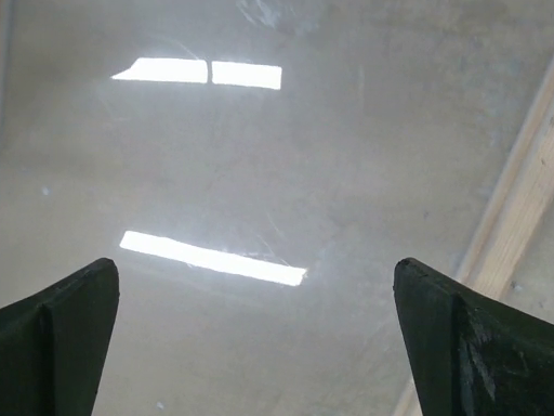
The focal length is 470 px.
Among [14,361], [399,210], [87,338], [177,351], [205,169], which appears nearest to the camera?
[14,361]

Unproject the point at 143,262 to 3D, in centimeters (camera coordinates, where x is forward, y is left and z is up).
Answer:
(29.6, 8.5, -3.5)

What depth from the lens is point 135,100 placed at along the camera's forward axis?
10.74 inches

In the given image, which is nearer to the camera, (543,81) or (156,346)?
(543,81)

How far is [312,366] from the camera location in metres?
0.280

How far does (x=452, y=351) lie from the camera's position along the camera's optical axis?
10.5 cm

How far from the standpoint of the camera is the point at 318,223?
25.9 cm

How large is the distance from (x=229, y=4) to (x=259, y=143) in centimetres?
7.3

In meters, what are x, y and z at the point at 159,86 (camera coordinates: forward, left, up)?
(0.267, 0.067, 0.069)

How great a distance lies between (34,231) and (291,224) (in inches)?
7.19

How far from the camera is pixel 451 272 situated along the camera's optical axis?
0.245 m

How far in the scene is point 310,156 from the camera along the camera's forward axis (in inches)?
9.95

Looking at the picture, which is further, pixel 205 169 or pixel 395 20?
pixel 205 169

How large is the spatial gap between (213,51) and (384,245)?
0.454ft

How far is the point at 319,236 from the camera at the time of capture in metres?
0.261

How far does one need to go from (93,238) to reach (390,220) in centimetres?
18.8

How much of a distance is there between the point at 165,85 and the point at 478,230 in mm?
185

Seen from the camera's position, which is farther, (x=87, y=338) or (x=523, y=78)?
(x=523, y=78)

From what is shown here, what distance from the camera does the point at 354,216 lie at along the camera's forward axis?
253mm

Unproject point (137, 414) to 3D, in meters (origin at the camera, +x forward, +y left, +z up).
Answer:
(0.327, 0.099, -0.147)

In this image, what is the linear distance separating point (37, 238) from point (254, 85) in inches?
7.37

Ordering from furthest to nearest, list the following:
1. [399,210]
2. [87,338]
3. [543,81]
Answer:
[399,210] → [543,81] → [87,338]

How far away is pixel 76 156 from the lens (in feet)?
0.961
